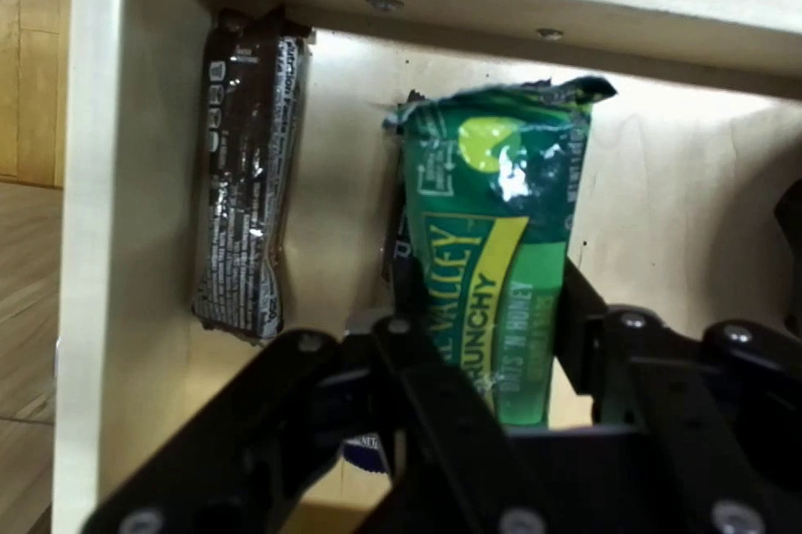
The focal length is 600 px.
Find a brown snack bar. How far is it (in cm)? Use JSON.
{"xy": [243, 180], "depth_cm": 22.7}
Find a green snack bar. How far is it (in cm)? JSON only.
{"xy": [490, 189], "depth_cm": 13.7}
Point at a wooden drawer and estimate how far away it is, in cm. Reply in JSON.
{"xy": [87, 270], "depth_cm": 17.0}
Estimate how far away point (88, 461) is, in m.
0.182
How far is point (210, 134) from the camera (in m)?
0.227
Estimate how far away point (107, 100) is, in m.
0.160
